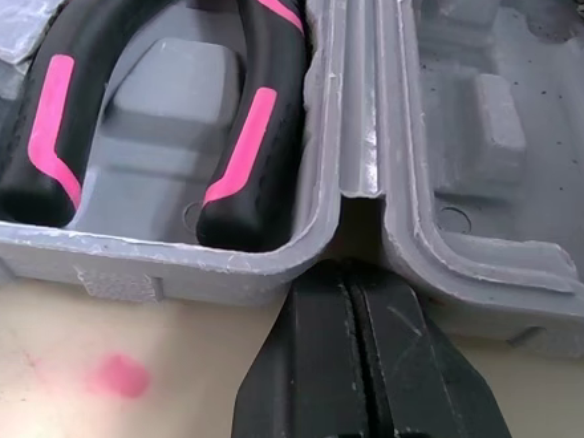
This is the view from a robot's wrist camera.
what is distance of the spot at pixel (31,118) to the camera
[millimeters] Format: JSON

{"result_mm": 89}

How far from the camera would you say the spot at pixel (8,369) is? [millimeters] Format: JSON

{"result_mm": 85}

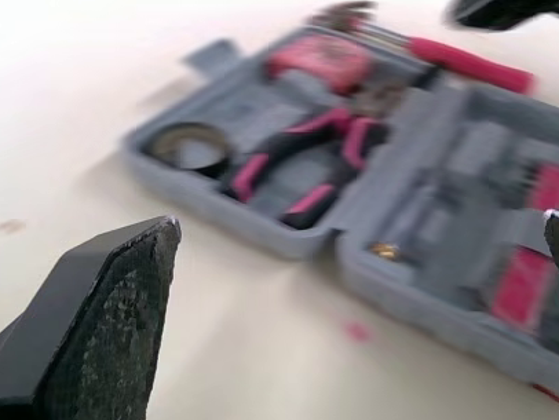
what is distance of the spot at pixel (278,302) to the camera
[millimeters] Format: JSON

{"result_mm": 224}

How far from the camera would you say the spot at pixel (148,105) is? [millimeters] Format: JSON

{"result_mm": 327}

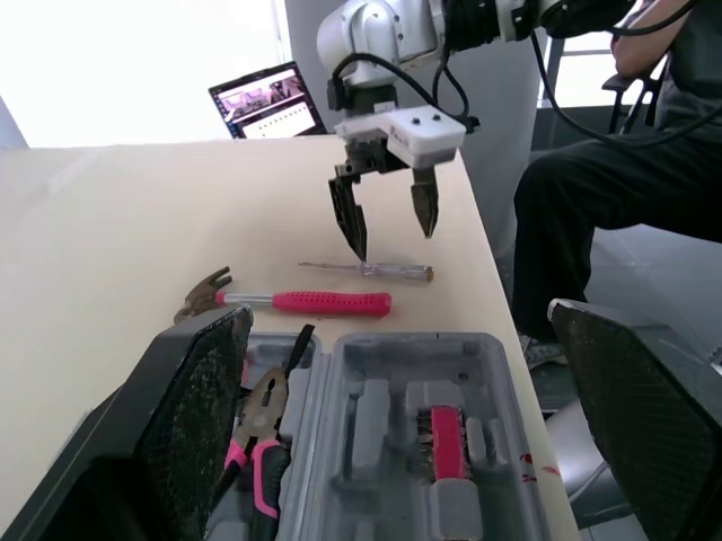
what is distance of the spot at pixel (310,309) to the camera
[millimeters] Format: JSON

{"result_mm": 366}

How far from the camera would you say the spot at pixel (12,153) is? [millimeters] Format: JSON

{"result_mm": 770}

